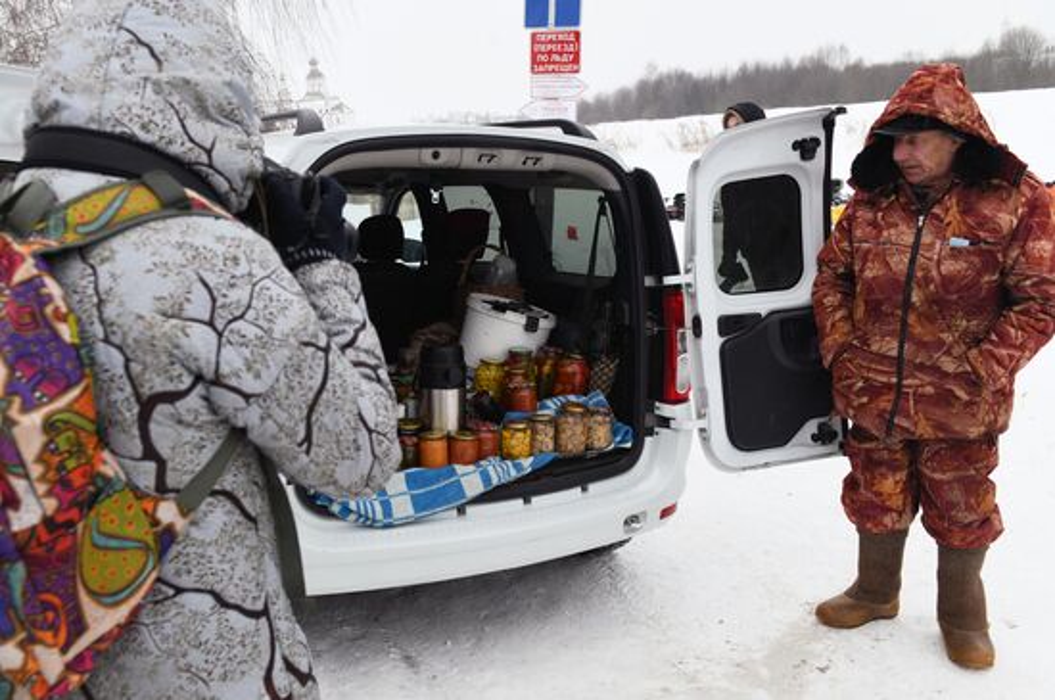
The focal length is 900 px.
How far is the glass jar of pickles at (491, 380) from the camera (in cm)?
388.1
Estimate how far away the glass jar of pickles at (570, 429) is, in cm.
349.2
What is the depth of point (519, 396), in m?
3.711
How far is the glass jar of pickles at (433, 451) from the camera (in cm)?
332.0
